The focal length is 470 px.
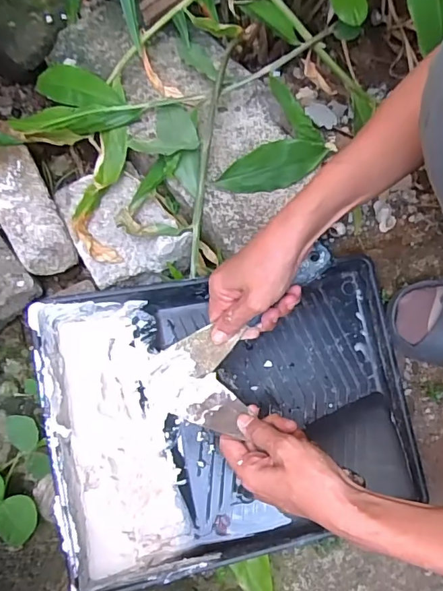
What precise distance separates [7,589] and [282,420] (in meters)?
0.347

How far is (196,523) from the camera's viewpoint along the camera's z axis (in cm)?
46.2

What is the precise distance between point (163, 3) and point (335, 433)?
51.9 centimetres

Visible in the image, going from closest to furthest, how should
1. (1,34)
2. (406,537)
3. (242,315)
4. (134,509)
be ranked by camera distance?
1. (406,537)
2. (242,315)
3. (134,509)
4. (1,34)

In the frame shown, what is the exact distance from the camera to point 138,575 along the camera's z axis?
1.374 ft

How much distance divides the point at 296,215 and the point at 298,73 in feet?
1.222

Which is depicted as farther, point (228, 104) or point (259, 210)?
point (228, 104)

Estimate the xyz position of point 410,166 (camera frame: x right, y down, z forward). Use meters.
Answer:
(0.149, -0.099, 0.373)

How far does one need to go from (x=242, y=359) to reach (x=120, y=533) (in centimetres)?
21.6

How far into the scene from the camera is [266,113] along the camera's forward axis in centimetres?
57.3

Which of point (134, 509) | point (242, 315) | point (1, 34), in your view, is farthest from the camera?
point (1, 34)

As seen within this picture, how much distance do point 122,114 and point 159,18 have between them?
0.119m

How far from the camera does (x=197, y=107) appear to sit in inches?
22.43

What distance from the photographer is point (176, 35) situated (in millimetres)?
623

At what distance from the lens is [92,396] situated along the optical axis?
1.655ft

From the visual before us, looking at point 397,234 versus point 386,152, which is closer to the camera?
point 386,152

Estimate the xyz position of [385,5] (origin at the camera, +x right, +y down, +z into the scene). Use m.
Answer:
(0.216, -0.371, 0.648)

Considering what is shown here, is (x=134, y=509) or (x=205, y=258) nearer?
(x=134, y=509)

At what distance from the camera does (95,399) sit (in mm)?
503

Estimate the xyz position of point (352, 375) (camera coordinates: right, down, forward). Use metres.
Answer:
(0.147, 0.091, 0.508)

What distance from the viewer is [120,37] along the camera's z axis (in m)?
0.628

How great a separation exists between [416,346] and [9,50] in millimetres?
602

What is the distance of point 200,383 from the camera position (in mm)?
419
